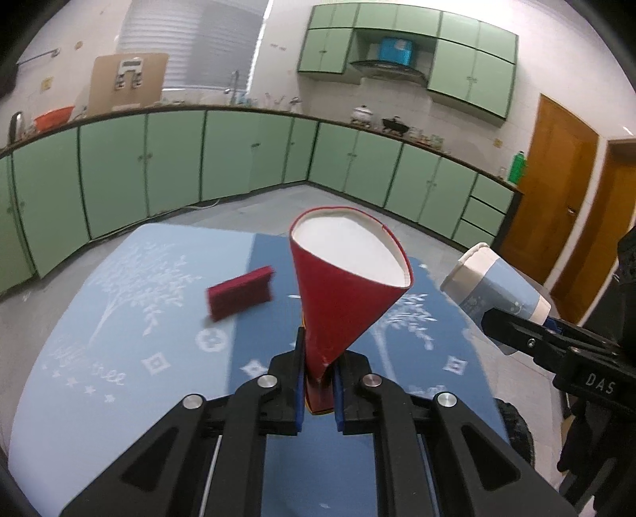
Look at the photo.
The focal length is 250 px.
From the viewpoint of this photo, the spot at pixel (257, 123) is 1.62 m away.
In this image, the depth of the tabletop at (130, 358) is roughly 0.18 m.
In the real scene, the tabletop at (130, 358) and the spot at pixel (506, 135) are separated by 2.97 m, point to point.
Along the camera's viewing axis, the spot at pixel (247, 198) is 1.96 m out.
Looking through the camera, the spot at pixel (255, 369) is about 0.22 m away.
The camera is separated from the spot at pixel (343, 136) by 2.16 m.
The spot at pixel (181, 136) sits 1.19 m from the camera.
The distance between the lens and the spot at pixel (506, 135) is 1.64 m.
